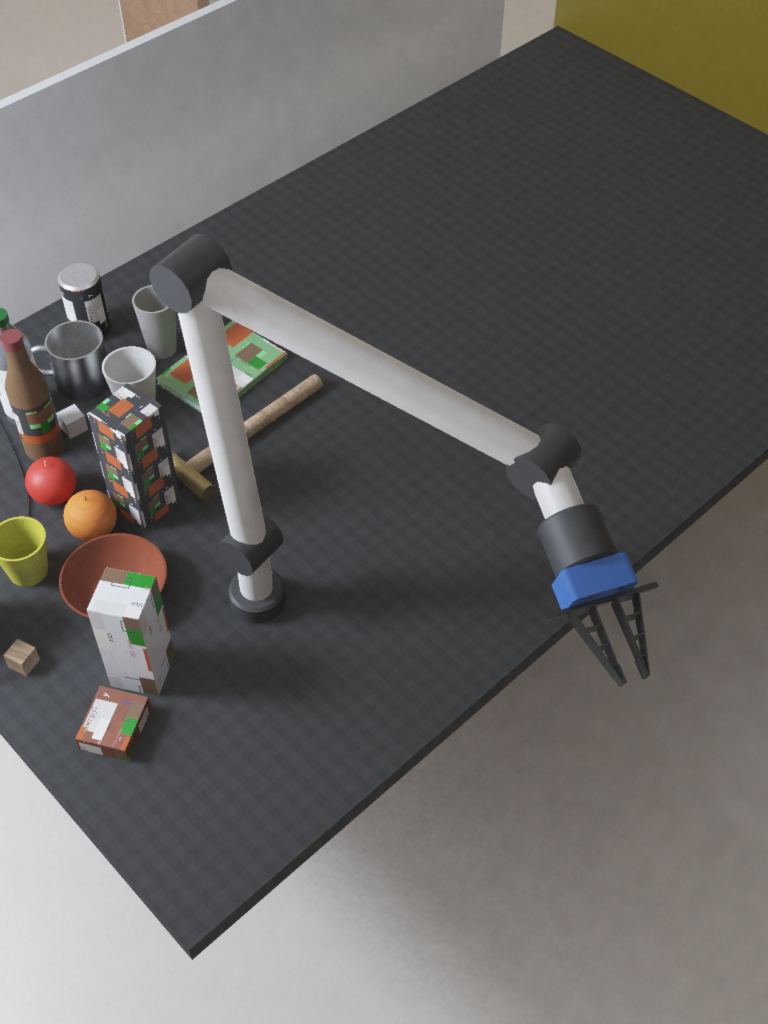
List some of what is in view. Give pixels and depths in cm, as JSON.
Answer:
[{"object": "bottle", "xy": [30, 400], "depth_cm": 180.5}, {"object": "box", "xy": [131, 630], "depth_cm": 153.1}]

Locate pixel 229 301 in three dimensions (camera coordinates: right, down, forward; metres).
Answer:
(-0.161, -0.219, 1.300)

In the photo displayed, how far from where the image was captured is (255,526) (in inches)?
62.54

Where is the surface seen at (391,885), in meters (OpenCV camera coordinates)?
(0.013, 0.637, 2.129)

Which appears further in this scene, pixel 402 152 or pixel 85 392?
pixel 402 152

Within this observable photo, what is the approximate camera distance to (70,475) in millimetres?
1823

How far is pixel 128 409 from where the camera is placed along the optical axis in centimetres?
169.4

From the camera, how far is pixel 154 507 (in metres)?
1.810

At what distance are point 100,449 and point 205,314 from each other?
1.557ft

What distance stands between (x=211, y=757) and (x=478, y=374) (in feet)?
2.575

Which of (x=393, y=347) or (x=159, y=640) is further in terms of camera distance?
(x=393, y=347)

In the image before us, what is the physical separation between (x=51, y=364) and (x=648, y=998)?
1.388 m

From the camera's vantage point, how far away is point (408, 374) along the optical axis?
1336 mm

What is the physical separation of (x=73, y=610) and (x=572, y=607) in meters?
0.756

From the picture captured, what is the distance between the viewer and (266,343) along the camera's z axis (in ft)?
6.729

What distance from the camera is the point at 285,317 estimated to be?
130.9 cm

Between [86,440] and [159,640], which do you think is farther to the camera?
[86,440]

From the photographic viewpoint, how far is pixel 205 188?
2477 mm
